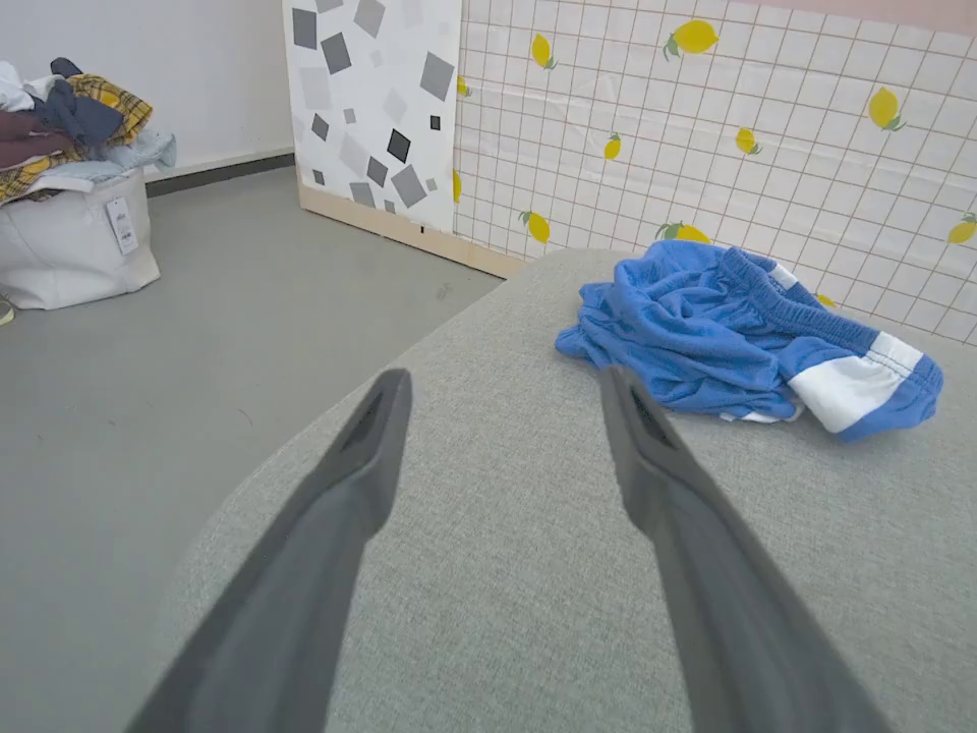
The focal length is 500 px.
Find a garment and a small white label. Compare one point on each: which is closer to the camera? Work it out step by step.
Garment: pixel (707, 319), depth ≈ 30.1 cm
Small white label: pixel (119, 217), depth ≈ 101.8 cm
Comparison: 30.1 < 101.8
Closer to the camera: garment
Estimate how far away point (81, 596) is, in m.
0.558
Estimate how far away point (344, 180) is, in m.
1.380
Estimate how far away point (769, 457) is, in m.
0.275
